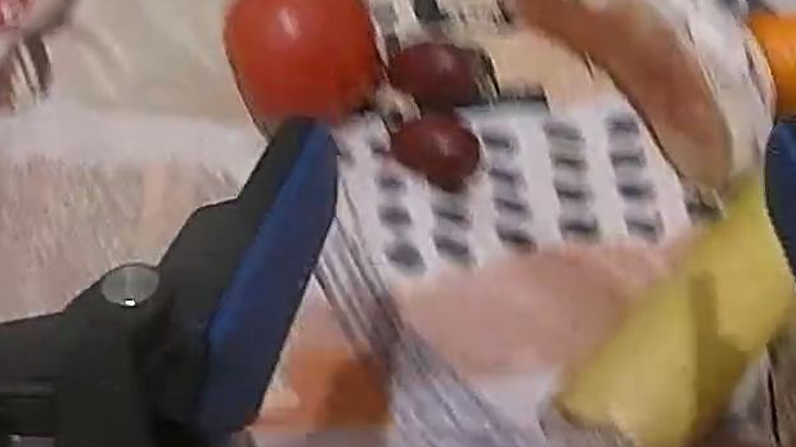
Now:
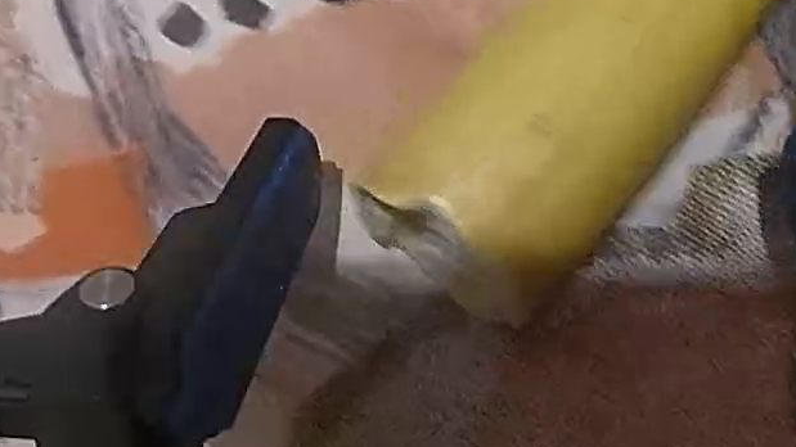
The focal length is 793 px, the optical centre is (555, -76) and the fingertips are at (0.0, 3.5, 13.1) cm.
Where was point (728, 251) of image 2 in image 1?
[795, 431]
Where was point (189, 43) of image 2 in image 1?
[410, 270]
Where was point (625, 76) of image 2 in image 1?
[738, 339]
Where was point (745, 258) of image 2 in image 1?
out of view
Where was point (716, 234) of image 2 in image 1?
[787, 422]
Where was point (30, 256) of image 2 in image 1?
[284, 417]
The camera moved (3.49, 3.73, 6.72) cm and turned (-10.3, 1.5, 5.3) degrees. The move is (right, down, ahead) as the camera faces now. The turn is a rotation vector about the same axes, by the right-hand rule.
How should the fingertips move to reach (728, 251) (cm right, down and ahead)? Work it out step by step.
In image 1: (795, 431)
Lens distortion: too large to triangulate
Depth by eye ≈ 12.4 cm
Right of the camera ≈ 2.9 cm
Down from the camera ≈ 5.6 cm
From the fingertips = (right, down, depth) − fingertips = (2.9, 5.6, 12.4) − (0.0, 3.5, 13.1) = (2.9, 2.1, -0.7) cm
Would the fingertips close on that exact spot? maybe
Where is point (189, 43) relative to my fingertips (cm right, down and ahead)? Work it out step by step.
In image 1: (410, 270)
Lens distortion: too large to triangulate
Depth by eye ≈ 14.4 cm
Right of the camera ≈ -7.3 cm
Down from the camera ≈ 2.4 cm
From the fingertips = (right, down, depth) − fingertips = (-7.3, 2.4, 14.4) − (0.0, 3.5, 13.1) = (-7.3, -1.1, 1.3) cm
Would the fingertips close on that exact spot? no
